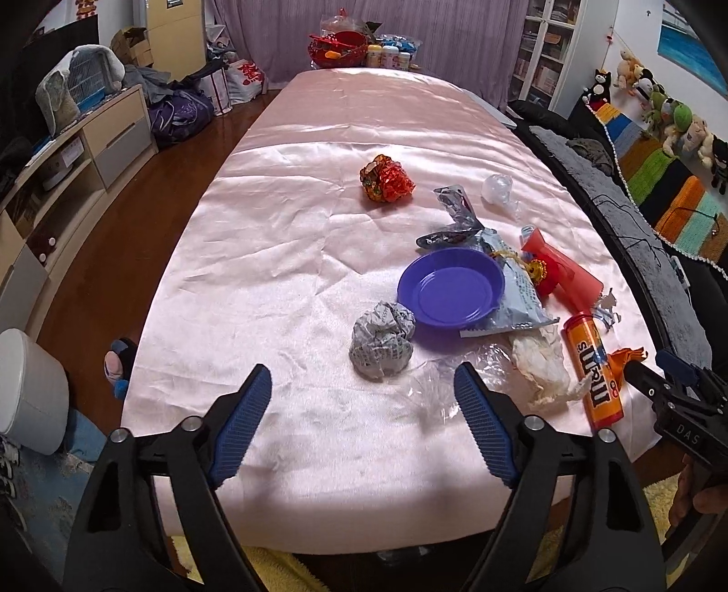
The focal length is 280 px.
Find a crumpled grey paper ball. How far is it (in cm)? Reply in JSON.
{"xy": [382, 339], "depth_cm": 15.5}
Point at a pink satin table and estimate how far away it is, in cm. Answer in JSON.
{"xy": [291, 255], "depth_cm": 22.6}
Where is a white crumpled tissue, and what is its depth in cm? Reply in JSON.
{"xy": [542, 364], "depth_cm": 14.7}
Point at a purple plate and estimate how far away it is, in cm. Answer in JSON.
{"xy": [451, 288], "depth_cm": 19.9}
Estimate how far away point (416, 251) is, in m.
0.239
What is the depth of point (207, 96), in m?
1.311
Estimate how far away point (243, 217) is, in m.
0.250
